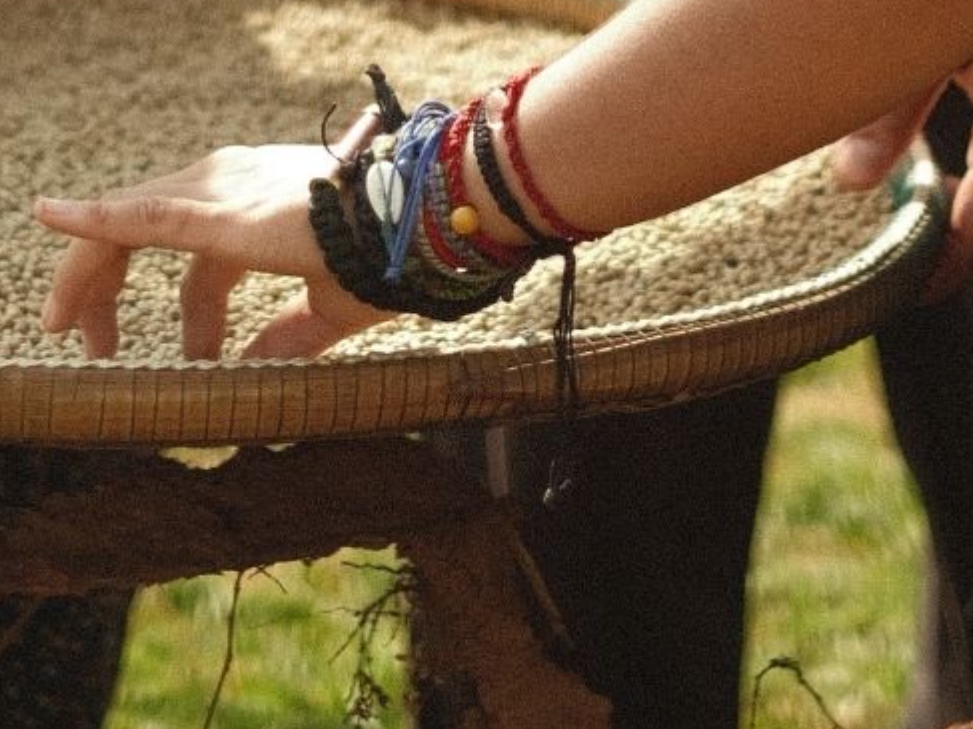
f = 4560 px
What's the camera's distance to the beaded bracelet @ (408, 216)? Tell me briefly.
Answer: The beaded bracelet @ (408, 216) appears at a camera distance of 5 ft.
